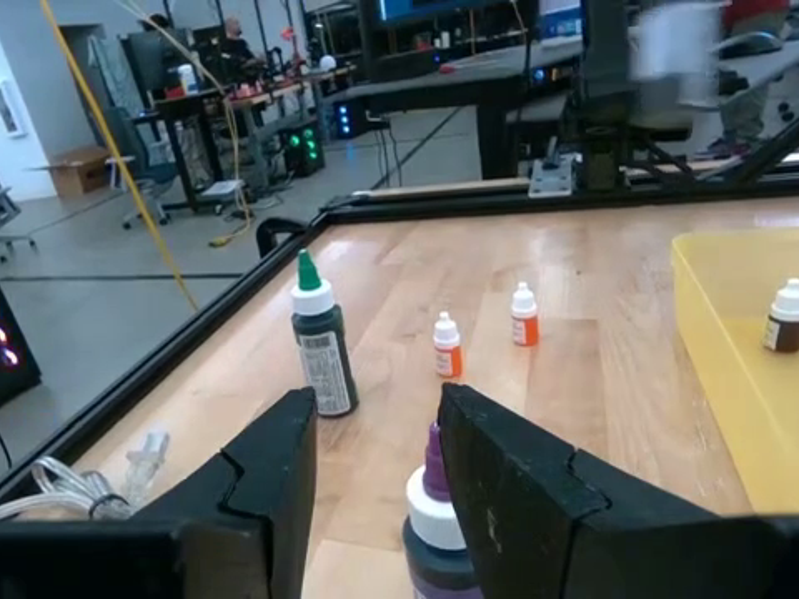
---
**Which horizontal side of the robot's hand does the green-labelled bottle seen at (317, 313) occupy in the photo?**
left

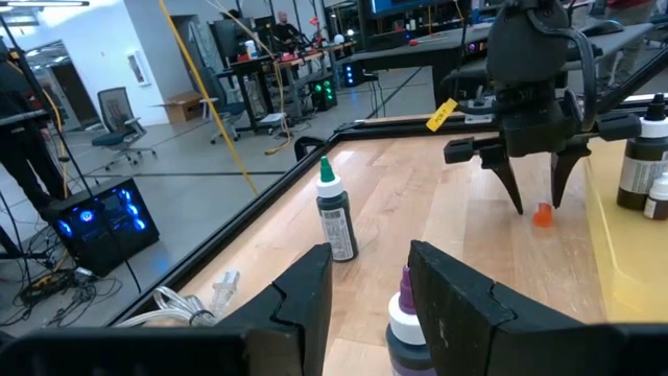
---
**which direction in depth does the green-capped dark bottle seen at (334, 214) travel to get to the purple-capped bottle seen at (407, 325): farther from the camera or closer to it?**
closer

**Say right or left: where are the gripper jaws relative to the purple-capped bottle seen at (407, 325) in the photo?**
left

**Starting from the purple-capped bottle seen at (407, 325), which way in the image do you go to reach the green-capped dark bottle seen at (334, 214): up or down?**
up

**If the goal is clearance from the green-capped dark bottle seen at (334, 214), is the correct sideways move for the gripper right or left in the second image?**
right

